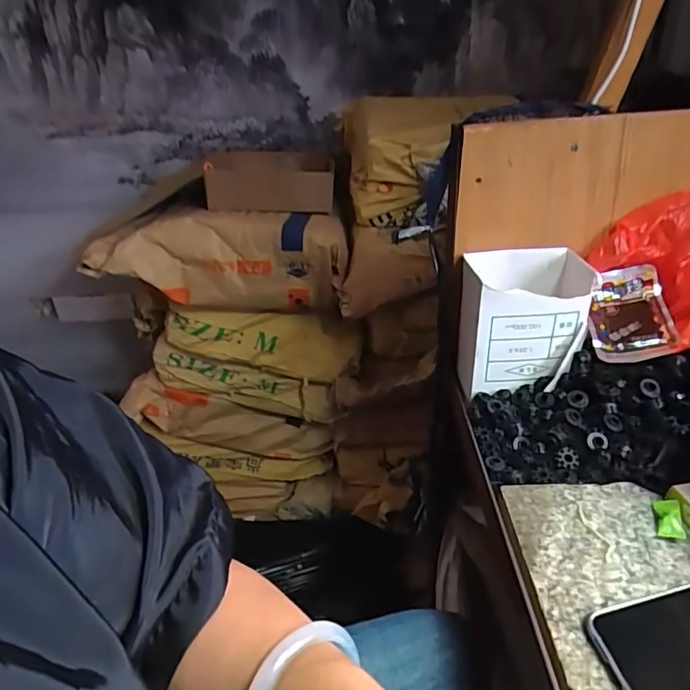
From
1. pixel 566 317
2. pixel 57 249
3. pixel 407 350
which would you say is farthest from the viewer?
pixel 57 249

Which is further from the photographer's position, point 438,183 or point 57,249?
point 57,249

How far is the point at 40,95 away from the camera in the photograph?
1.40 m

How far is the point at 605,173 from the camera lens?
525mm

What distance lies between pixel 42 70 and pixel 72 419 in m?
1.52

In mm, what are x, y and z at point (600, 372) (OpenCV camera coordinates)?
(259, 28, 499)

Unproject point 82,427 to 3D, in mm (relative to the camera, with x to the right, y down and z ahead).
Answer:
(-144, 46, 272)

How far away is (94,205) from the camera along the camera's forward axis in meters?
1.54

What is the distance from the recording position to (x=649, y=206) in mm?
529

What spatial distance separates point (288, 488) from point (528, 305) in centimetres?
104.2

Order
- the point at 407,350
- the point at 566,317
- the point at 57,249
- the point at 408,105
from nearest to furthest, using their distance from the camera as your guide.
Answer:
the point at 566,317 < the point at 407,350 < the point at 408,105 < the point at 57,249

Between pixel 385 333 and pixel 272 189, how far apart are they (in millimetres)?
413

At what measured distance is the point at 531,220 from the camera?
1.862 feet

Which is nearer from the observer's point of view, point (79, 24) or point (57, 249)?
point (79, 24)

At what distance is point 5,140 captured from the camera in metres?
1.46

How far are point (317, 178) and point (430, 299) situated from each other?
14.25 inches

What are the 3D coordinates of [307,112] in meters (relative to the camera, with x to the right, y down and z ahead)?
(-0.105, -0.652, 1.382)

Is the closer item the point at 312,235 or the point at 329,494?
the point at 312,235

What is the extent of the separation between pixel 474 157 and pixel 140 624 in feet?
1.52

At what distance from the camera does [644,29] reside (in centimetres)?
47.4

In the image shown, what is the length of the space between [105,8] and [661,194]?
1.42 meters

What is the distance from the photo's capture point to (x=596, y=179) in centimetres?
52.9

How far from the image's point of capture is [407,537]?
4.160 ft
